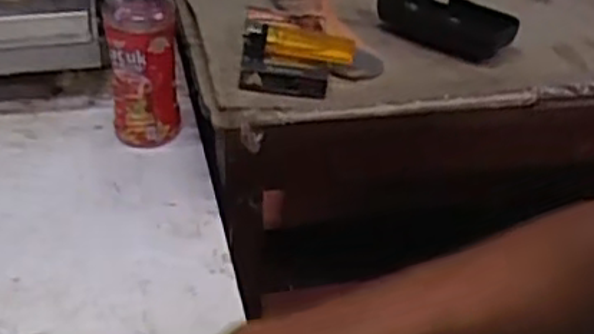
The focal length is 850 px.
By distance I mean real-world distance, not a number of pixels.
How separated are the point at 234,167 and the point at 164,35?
0.424 feet

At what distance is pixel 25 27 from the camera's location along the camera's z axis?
0.714 meters

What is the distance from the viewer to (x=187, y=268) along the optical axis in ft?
1.915

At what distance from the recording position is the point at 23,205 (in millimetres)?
641

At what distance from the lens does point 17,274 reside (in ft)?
1.873

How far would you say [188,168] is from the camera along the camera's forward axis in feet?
2.288

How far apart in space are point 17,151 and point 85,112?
0.086 meters

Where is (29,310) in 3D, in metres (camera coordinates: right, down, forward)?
(-0.174, 0.093, 0.541)

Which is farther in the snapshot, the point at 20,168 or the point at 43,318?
the point at 20,168

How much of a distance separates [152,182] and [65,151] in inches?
3.58

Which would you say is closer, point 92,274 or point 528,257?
point 528,257

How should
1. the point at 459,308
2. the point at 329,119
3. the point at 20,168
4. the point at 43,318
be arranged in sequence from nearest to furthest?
the point at 459,308, the point at 43,318, the point at 329,119, the point at 20,168

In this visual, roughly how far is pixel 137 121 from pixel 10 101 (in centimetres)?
15.3

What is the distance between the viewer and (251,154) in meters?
0.603

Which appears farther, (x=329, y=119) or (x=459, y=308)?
(x=329, y=119)

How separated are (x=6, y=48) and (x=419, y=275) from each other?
0.441m

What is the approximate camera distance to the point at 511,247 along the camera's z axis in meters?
0.459

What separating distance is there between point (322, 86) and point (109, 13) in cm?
20.4

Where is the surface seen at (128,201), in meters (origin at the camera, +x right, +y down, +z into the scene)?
(-0.131, 0.027, 0.649)

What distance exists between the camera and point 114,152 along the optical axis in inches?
27.74

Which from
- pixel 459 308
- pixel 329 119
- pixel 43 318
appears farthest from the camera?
pixel 329 119

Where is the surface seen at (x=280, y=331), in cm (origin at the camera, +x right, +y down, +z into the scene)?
(-0.9, 8.2, 42.4)

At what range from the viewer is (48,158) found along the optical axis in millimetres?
693
